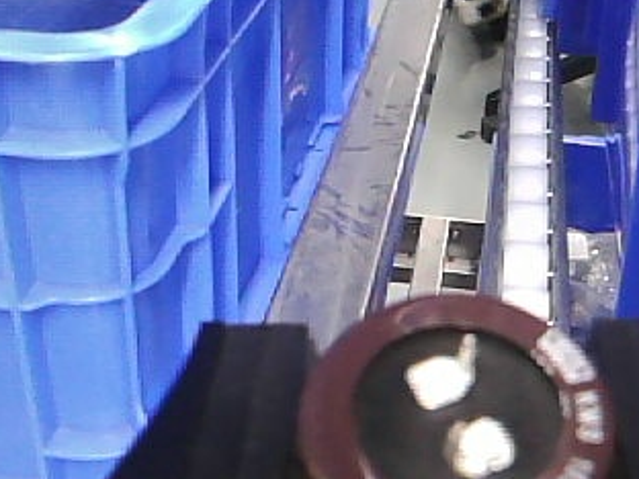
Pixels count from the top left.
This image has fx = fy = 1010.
As the crow flies, the deep blue plastic bin located at (144, 35) to the white roller track located at (521, 144) is 35.4 centimeters.
As the crow flies, the stubby maroon cylindrical capacitor located at (459, 426) to the spot at (13, 387) is 24.8 centimeters.
As the crow flies, the spot at (60, 320) to the spot at (224, 303) is 8.0 centimeters.
